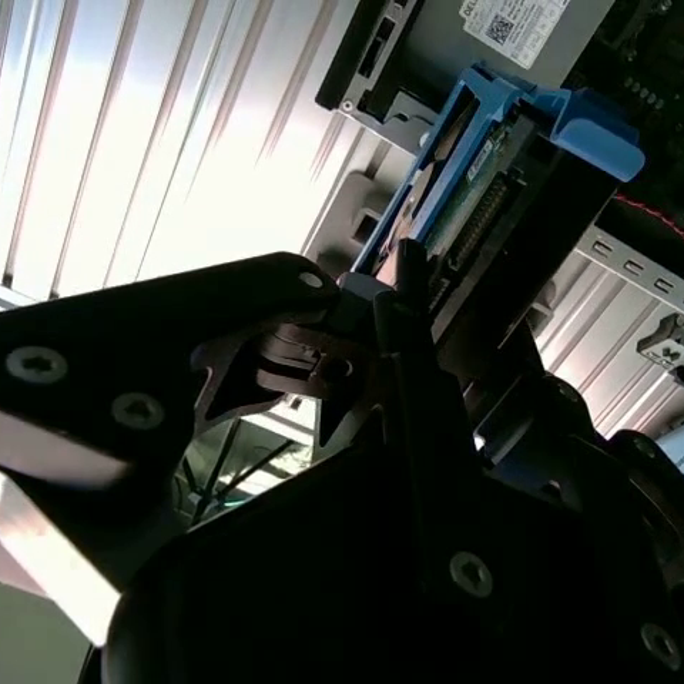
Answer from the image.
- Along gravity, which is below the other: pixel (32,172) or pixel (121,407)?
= pixel (32,172)
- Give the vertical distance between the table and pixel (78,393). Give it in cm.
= 39.6
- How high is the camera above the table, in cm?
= 45.2
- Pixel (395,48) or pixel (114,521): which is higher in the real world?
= pixel (114,521)
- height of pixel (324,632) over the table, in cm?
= 41.5
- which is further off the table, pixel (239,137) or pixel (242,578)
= pixel (242,578)
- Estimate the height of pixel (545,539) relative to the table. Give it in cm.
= 39.6
